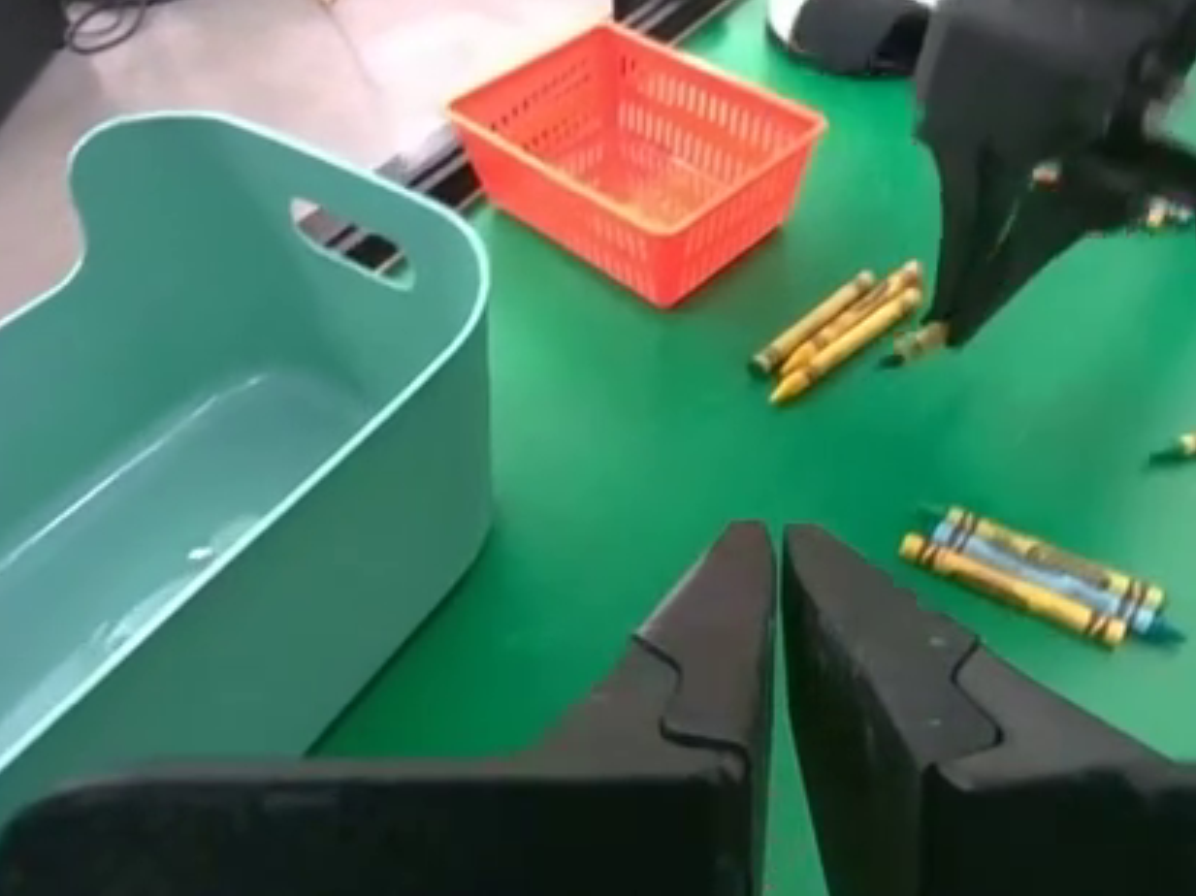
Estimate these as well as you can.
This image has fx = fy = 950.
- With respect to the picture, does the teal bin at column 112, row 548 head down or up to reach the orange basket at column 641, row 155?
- up
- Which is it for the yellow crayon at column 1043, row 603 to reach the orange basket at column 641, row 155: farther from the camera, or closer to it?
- farther
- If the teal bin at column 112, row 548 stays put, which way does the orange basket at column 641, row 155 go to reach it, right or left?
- left
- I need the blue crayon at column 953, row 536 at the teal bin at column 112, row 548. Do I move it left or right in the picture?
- left
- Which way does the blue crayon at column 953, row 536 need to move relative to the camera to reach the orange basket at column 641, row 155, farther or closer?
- farther
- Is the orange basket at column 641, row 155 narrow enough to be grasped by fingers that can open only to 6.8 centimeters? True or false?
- false
